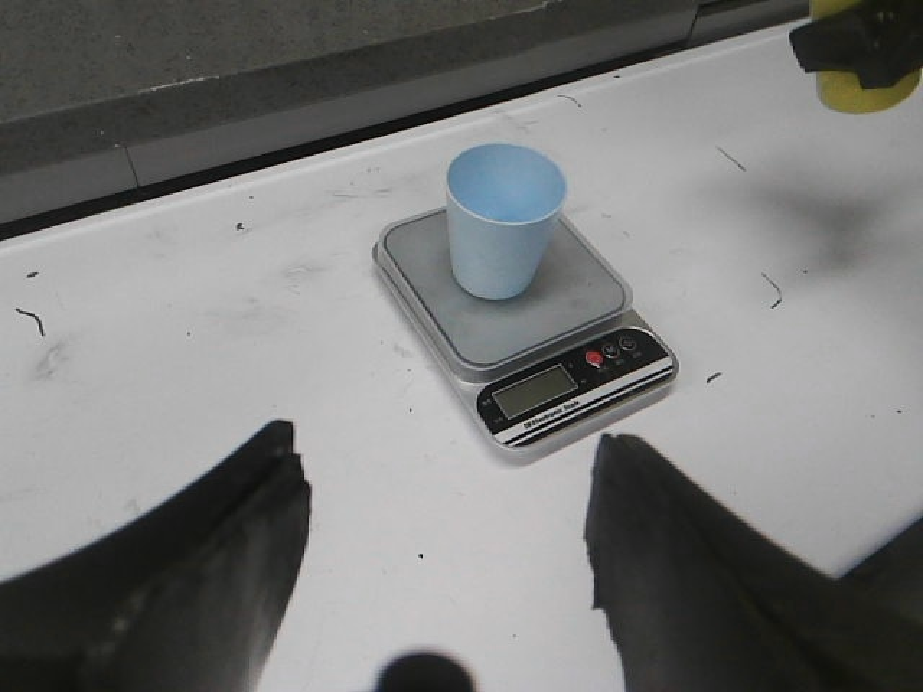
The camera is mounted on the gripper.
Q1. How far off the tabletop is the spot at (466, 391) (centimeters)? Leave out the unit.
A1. 2.0

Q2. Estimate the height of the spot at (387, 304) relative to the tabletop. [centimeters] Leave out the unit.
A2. 0.0

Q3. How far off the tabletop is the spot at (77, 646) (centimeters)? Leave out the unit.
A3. 32.6

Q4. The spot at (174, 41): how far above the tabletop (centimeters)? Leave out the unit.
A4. 9.5

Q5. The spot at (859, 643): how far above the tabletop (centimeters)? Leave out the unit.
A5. 32.5

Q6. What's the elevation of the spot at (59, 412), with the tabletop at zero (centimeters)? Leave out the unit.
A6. 0.0

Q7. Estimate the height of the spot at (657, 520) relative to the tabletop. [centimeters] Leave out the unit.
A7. 30.4

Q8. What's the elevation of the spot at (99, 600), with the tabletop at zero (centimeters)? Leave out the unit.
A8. 32.1

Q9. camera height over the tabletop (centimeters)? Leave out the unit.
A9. 39.2

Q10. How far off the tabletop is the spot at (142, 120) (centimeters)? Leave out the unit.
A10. 7.2

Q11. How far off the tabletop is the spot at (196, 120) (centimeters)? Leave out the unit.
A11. 6.1

